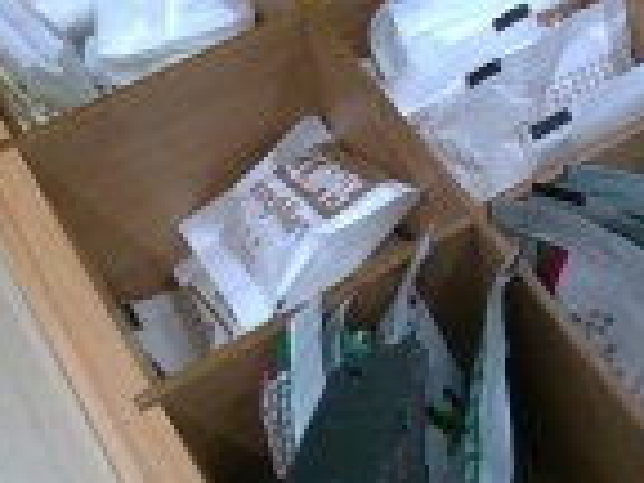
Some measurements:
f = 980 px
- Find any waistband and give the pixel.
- The camera can't see the waistband from here.
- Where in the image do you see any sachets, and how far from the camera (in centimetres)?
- x=292, y=212, 21.9 centimetres
